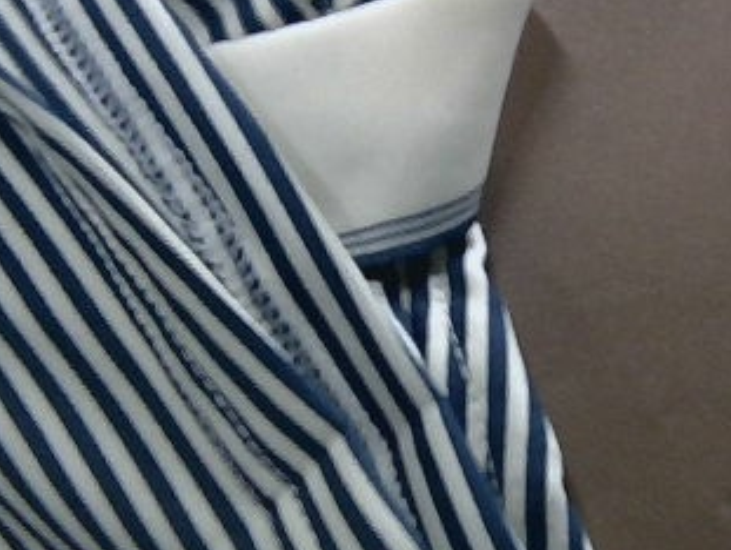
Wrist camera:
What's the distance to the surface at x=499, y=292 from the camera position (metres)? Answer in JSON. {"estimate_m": 0.17}
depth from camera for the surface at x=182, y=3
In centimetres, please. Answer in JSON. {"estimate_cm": 19}
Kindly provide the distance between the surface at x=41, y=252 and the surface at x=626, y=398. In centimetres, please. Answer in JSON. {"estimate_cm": 10}
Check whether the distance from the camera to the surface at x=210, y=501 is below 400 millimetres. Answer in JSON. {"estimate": true}
